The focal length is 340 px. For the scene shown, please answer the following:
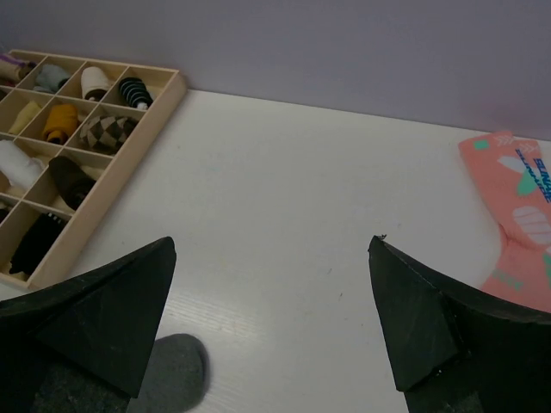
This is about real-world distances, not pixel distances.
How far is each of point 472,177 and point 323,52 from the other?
29.6 cm

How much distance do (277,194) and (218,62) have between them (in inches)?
10.84

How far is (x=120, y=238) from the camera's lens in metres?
0.523

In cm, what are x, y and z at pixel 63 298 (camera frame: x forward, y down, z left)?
(8.3, 2.3, 5.4)

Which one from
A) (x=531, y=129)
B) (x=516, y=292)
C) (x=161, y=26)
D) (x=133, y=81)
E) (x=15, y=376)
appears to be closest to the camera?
(x=15, y=376)

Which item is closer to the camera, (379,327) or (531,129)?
(379,327)

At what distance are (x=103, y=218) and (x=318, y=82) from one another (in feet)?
1.385

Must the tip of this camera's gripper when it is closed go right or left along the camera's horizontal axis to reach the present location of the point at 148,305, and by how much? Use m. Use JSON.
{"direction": "left", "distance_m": 0.043}

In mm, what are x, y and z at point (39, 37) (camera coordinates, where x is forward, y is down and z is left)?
(719, -360, 523)

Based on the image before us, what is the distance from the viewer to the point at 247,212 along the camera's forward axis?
52.1 cm

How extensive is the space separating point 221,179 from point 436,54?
1.211ft

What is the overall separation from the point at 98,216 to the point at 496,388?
57.8 cm

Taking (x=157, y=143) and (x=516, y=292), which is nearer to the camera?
(x=516, y=292)

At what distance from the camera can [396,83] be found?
1.723ft

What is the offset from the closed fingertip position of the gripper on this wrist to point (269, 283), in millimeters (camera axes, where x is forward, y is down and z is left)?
(309, 88, 13)

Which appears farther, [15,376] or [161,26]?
[161,26]

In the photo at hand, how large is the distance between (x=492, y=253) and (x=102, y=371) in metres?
0.480

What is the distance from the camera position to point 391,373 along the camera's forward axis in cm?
38.5

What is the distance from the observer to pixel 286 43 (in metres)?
0.529

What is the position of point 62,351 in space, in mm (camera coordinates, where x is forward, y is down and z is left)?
(76, 33, 50)

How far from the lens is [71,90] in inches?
26.69

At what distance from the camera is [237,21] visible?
52.6 cm

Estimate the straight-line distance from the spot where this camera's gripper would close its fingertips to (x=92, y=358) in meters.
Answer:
0.079

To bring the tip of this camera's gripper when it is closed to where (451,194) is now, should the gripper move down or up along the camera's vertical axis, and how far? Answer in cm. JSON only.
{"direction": "up", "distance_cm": 3.3}

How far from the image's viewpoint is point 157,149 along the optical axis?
0.613 m

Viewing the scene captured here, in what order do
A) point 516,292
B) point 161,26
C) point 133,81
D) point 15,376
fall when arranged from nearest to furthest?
1. point 15,376
2. point 516,292
3. point 161,26
4. point 133,81

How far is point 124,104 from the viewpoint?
0.662 meters
